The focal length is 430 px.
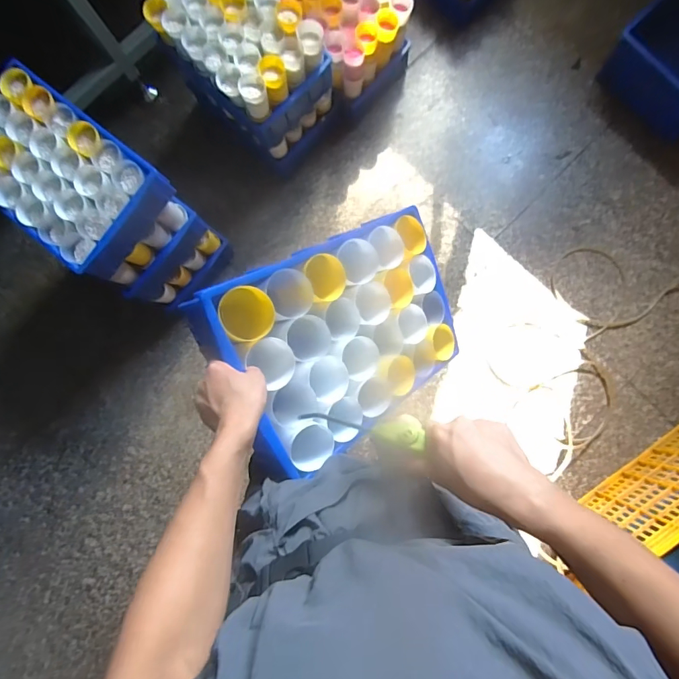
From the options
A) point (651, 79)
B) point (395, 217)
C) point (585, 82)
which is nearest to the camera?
point (395, 217)

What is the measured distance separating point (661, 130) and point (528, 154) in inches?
14.51

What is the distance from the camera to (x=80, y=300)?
1.390 m

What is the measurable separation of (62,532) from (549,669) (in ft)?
4.895

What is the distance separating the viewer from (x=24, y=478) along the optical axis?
1326 mm

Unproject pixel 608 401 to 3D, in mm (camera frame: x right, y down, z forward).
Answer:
(806, 190, 1207)

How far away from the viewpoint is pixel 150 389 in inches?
53.35

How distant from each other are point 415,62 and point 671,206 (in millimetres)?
888

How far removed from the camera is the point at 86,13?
45.10 inches

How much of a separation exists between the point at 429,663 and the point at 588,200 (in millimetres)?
1418

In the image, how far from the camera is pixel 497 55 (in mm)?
1359

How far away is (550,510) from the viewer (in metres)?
0.307

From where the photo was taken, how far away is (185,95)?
1431mm

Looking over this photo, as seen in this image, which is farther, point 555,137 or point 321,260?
point 555,137

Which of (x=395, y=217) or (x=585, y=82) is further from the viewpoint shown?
(x=585, y=82)

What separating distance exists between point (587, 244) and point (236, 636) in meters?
1.378

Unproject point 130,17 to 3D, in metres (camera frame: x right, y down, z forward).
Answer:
(-0.524, -0.815, 1.203)

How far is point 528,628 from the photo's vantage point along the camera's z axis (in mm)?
220

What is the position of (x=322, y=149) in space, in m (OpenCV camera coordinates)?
(-0.043, -0.566, 1.350)

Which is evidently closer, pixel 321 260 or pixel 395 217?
pixel 321 260

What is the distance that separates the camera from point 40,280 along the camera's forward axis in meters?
1.409

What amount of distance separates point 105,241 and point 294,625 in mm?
937

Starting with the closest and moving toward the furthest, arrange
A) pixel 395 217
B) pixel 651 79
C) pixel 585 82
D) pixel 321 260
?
1. pixel 321 260
2. pixel 395 217
3. pixel 651 79
4. pixel 585 82
